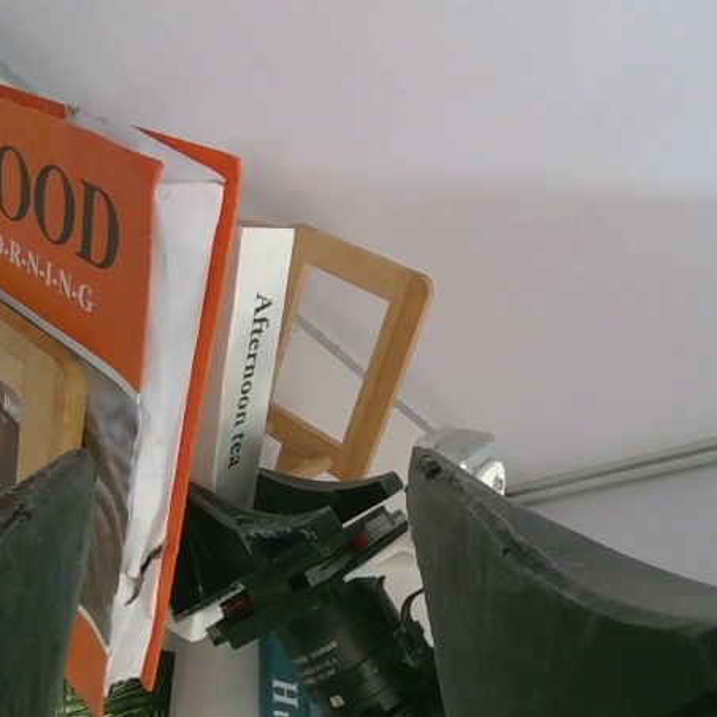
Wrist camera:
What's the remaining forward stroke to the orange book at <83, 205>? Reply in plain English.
In the pointing direction, the distance still to close between the jaws and the orange book at <83, 205> is 14.1cm.
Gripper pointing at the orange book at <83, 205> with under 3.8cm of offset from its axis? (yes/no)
No.
